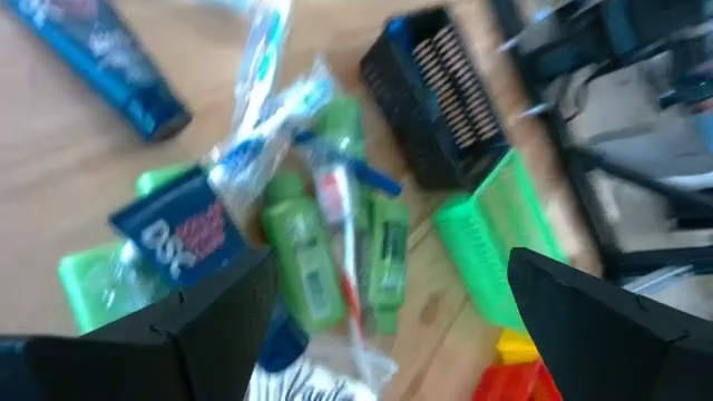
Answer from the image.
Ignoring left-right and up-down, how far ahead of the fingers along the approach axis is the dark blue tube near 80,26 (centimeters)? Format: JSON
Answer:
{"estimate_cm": 9.1}
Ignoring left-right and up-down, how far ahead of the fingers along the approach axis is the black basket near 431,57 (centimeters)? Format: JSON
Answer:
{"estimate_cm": 29.3}
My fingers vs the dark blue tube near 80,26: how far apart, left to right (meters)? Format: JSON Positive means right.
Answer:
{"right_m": -0.143}
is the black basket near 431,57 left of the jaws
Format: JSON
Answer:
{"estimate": false}
